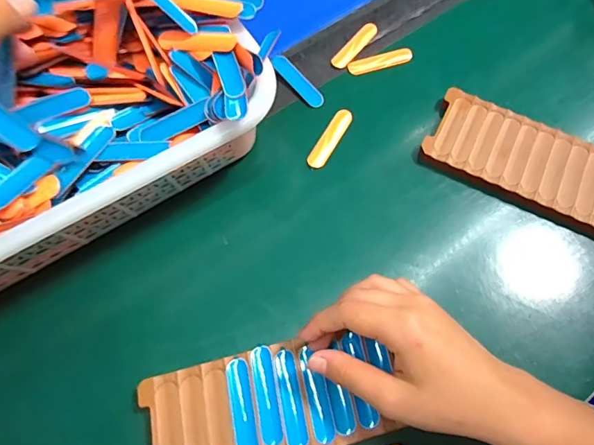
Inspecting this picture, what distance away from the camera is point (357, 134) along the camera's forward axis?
38.4 centimetres

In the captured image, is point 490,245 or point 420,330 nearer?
point 420,330

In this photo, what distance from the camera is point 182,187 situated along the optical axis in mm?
368

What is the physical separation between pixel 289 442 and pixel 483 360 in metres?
0.14

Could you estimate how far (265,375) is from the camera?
0.32m

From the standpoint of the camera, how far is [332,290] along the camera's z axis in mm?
341

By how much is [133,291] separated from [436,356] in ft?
0.78

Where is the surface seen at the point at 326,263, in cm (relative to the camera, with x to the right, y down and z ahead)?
(2.6, 3.2, 35.0)

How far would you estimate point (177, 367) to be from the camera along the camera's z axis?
0.34 meters

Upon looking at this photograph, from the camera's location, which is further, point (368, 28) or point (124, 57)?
point (368, 28)

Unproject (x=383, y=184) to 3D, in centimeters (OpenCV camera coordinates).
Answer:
(7.5, -3.3, 36.3)

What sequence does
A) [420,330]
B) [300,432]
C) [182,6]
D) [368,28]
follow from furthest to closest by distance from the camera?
[368,28]
[182,6]
[300,432]
[420,330]

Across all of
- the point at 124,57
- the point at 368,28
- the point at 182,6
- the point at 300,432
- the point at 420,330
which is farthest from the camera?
the point at 368,28

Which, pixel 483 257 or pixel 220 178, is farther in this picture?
pixel 220 178

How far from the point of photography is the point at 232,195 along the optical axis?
381 millimetres

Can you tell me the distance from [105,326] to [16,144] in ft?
0.46

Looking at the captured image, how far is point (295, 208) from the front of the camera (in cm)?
37.1

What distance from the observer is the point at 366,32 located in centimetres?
41.3

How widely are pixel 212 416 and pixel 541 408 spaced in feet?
0.69

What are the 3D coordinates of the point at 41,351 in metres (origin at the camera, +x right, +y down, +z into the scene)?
(-0.176, 0.090, 0.362)

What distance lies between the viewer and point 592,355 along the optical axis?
0.30 metres

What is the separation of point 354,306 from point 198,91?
191mm

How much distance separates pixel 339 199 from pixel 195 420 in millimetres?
187
